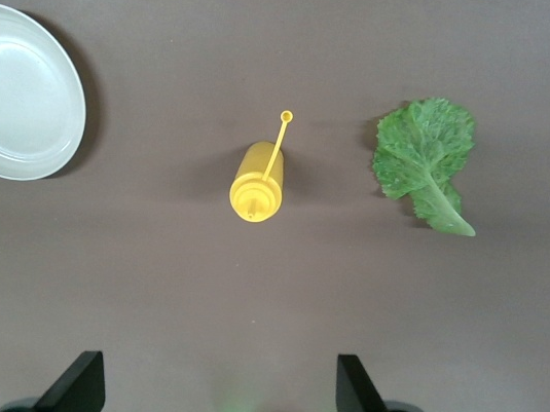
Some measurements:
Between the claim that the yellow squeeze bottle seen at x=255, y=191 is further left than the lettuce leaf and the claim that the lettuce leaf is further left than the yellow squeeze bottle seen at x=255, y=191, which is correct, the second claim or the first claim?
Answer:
the first claim
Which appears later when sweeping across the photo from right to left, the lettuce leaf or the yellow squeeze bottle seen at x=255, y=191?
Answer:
the yellow squeeze bottle
